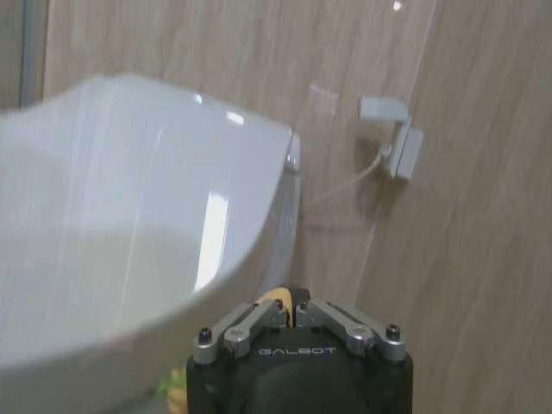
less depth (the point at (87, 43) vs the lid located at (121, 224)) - The lid located at (121, 224)
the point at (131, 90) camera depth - 481 mm
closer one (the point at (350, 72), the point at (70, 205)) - The point at (70, 205)
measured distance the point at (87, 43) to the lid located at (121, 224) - 757 mm
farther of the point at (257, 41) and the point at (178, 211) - The point at (257, 41)
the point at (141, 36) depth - 800 mm
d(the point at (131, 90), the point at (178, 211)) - 260 mm
